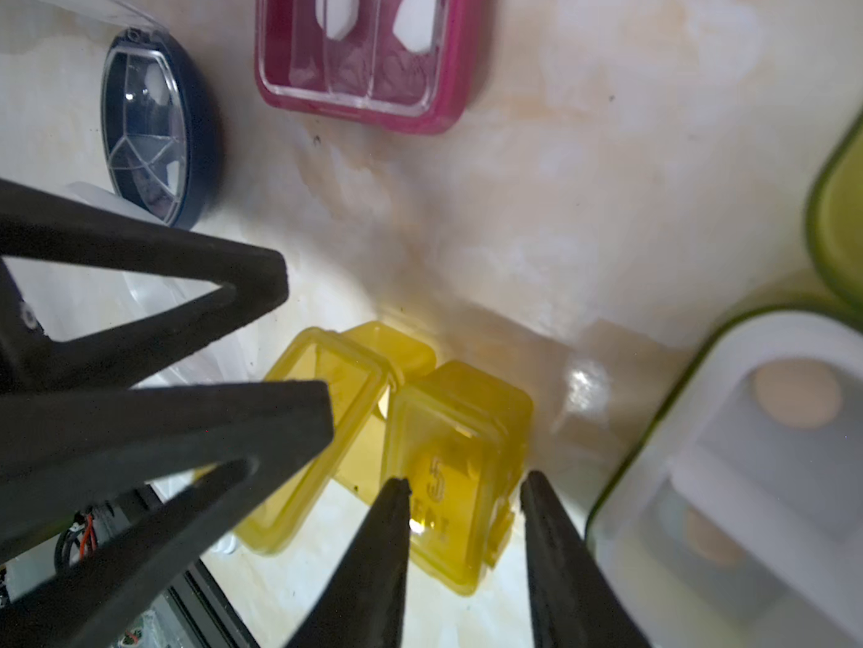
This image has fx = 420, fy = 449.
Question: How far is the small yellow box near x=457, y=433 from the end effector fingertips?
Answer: approx. 18 millimetres

